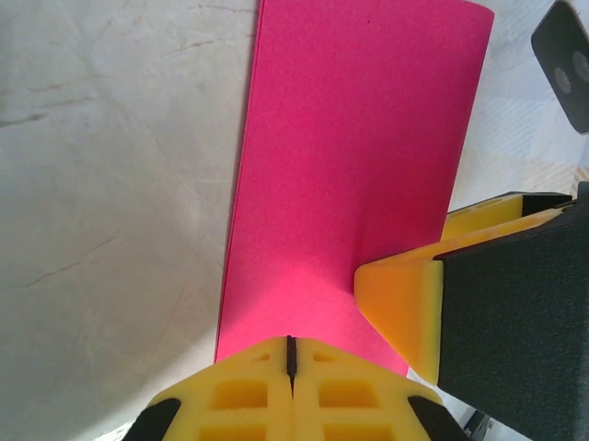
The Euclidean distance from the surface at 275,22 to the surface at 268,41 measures 5 mm.
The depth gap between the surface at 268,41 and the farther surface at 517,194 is 61 mm.
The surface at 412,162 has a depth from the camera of 125 mm.
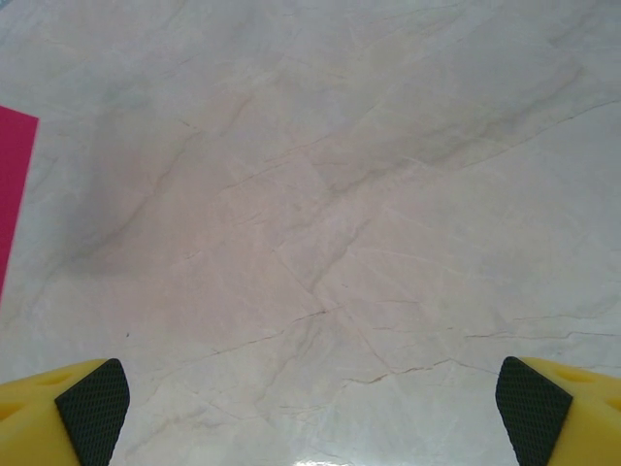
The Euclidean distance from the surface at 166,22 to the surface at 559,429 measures 406 mm.
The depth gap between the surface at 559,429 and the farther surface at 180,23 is 272 mm.
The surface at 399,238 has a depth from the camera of 237 mm.
